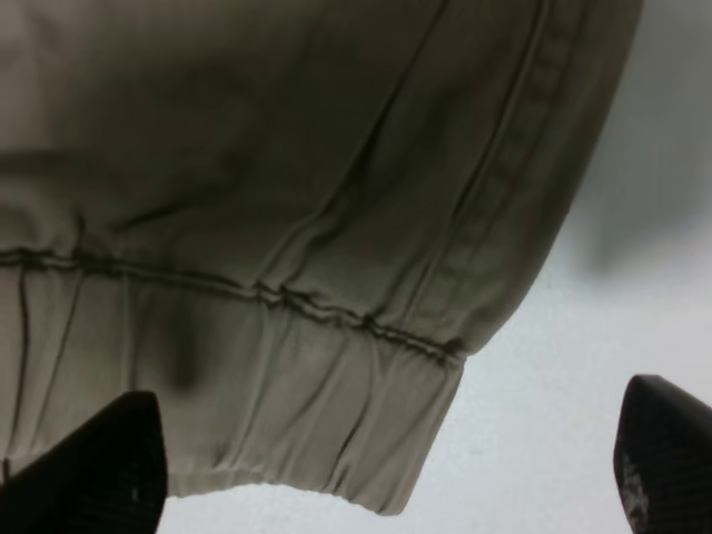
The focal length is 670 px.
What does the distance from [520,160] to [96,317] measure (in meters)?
0.09

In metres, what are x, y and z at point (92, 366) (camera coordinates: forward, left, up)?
(0.137, 0.052, -0.020)

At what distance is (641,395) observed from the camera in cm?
10.0

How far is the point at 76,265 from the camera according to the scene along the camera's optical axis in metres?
0.14

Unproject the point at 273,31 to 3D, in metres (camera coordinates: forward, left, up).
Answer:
(0.133, 0.016, 0.046)

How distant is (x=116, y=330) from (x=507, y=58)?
9.4 centimetres

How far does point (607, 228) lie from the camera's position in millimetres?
145

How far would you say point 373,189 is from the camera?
140 millimetres

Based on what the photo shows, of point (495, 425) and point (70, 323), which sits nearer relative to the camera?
point (70, 323)

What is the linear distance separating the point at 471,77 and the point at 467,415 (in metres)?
0.08

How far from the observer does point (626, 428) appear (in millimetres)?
104

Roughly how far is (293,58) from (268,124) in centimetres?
1.4

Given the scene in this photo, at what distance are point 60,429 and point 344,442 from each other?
5.9 cm

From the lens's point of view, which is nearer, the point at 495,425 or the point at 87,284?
the point at 87,284

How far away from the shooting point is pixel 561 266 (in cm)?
14.8

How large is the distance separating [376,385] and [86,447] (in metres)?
0.07

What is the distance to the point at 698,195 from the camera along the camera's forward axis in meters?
0.14

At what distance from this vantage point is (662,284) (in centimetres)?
14.8

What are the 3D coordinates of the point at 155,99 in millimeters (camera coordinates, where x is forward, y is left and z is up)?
(136, 40, 33)

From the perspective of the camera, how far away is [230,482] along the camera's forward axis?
16.0 cm
